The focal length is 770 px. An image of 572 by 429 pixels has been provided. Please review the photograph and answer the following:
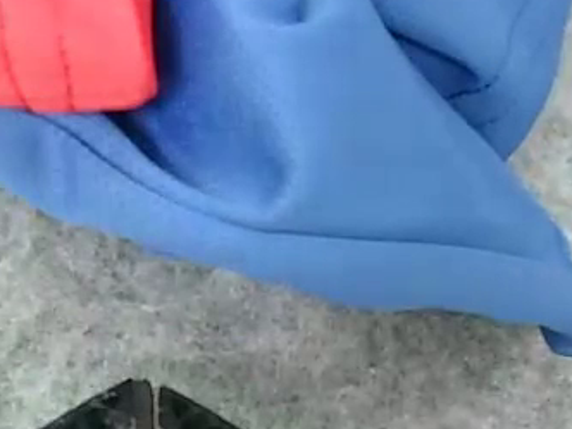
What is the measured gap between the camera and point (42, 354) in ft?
0.43

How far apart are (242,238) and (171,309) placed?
1.39 inches

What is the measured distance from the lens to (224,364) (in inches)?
5.48

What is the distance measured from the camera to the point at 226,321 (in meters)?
0.14

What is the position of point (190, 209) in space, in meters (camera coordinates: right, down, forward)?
(-0.013, -0.001, 0.108)

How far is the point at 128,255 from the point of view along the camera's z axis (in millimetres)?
137

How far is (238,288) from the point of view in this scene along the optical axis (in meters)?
0.14

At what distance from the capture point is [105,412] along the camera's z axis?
116 mm

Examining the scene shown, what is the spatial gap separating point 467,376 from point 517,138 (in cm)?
4.7

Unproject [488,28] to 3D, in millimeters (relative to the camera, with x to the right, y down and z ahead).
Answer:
(34, -31, 140)

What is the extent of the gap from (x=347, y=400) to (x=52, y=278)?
0.193ft

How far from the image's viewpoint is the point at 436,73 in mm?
143

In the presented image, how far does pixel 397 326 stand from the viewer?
0.15 m

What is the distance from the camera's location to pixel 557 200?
16.4cm

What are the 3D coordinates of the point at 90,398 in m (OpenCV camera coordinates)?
(-0.031, 0.030, 0.121)

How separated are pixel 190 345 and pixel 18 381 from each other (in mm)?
31

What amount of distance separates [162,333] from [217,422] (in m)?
0.02
